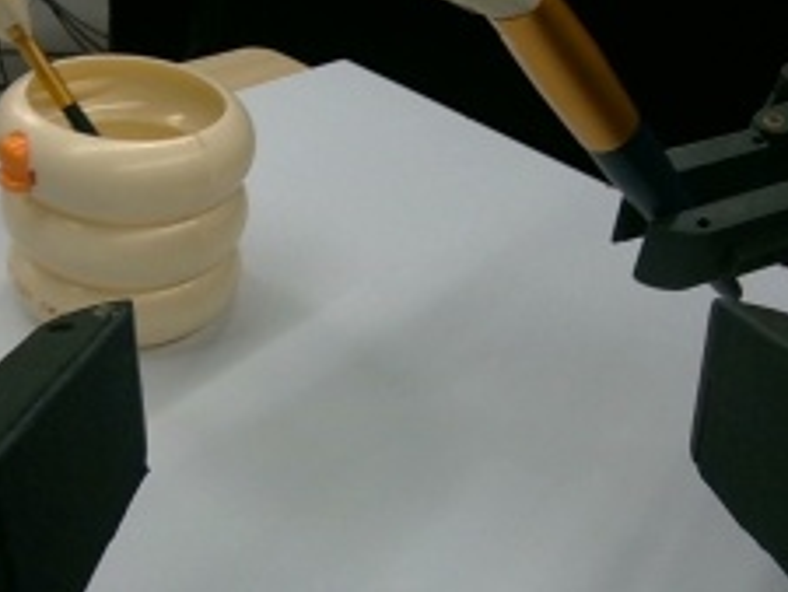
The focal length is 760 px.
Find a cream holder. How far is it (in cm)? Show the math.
Position in the image: (124, 194)
Opposite edges: (1, 201), (246, 201)
Apparent size = 246 - 1 = 245 px
Real size: about 9.5 cm
Depth = focal length * real size / apparent size = 760 * 9.5 / 245 = 29.5 cm
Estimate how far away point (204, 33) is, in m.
1.45
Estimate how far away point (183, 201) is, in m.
0.29
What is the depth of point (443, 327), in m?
0.38
